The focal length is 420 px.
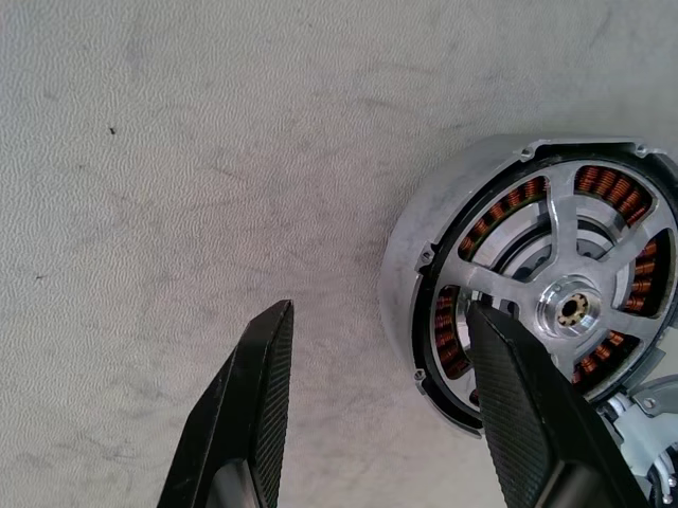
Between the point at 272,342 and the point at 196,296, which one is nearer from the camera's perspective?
the point at 272,342

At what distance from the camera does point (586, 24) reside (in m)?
0.14

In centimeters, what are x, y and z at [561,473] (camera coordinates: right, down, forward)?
(3.4, 3.3, 6.2)

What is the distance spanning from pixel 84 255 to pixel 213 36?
0.07m

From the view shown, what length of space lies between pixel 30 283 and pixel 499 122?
5.89 inches

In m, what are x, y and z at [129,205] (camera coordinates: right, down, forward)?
(-0.057, -0.013, 0.116)

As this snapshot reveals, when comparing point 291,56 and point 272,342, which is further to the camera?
point 291,56

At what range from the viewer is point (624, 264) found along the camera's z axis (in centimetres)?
12.3

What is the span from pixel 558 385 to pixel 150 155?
0.11 meters

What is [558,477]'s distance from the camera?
0.06m

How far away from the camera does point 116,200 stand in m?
0.12

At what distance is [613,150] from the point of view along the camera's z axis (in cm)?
11.5

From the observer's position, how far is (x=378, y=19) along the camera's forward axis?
0.12 m

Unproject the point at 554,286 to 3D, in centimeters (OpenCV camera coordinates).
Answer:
(6.2, 0.9, 11.8)

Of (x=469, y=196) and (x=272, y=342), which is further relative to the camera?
(x=469, y=196)

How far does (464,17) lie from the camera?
0.12m

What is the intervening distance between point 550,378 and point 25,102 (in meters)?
0.13

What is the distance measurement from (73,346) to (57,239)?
0.112 feet

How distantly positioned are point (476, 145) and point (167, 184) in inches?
3.72

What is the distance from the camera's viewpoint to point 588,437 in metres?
0.06

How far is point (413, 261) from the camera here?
114 mm
